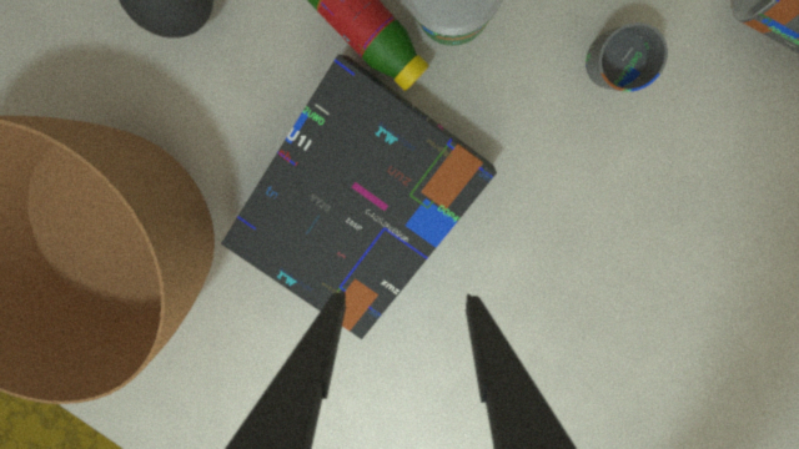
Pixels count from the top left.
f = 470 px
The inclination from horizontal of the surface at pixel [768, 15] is 60°.
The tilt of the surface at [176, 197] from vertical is 10°.
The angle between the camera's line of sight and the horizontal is 71°.
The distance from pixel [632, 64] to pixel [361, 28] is 22.9 centimetres.
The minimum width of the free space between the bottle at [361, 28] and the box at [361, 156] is 0.6 centimetres.
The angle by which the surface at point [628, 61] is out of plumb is 90°.
